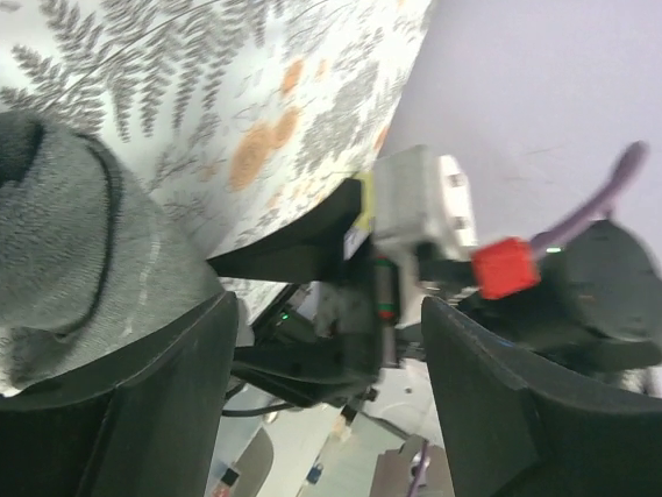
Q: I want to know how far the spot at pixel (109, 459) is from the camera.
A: About 6.7 cm.
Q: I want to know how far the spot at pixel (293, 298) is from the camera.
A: About 58.2 cm.
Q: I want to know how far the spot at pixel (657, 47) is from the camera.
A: About 49.5 cm.
